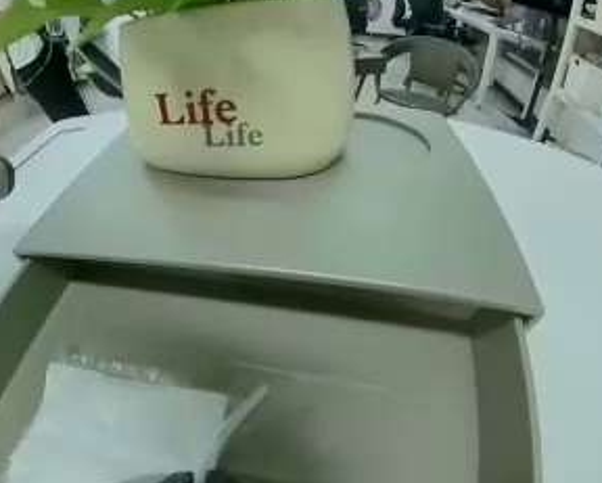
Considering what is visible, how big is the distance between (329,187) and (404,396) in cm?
10.2

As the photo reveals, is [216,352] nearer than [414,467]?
No

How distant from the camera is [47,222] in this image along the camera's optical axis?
0.449 feet

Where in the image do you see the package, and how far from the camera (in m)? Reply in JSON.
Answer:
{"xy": [97, 425], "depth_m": 0.100}

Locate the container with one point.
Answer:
[494, 412]

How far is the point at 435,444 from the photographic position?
0.117m

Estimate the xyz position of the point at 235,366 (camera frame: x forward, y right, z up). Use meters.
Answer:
(0.132, -0.028, -0.056)

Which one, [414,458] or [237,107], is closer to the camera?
[414,458]

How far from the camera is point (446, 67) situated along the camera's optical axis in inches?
68.90

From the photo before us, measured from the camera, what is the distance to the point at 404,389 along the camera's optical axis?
0.134m

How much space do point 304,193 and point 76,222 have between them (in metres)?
0.115

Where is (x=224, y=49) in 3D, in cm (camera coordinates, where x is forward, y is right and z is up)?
(12.2, -2.6, 7.8)

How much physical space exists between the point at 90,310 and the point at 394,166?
0.604ft

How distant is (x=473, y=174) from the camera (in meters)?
0.185

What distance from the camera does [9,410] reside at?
3.71 inches

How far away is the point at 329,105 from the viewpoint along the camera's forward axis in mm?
148

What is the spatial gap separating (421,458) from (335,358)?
5.7 centimetres

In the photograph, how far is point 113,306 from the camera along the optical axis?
148mm

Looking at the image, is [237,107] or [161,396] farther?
[237,107]
